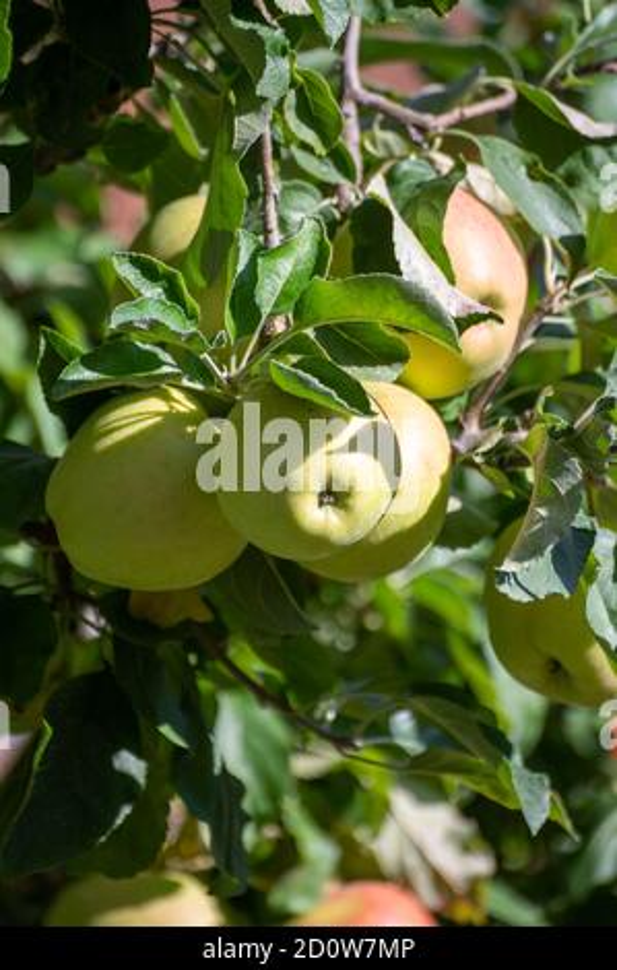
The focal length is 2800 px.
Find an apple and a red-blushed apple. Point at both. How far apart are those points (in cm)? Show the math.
Apple: at (481, 283), depth ~ 110.1 cm
Red-blushed apple: at (368, 907), depth ~ 155.6 cm
Offset in the image plane ~ 31.6 cm
Depth offset = 155.6 - 110.1 = 45.5 cm
Total distance = sqrt(offset in the image plane**2 + depth offset**2) = sqrt(31.6**2 + 45.5**2) = 55.4 cm
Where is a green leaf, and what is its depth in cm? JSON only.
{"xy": [219, 209], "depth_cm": 104.6}
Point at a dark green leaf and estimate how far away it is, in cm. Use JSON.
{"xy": [376, 306], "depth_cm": 97.8}
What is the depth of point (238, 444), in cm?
96.1
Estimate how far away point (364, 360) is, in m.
1.010
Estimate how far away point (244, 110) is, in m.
1.053
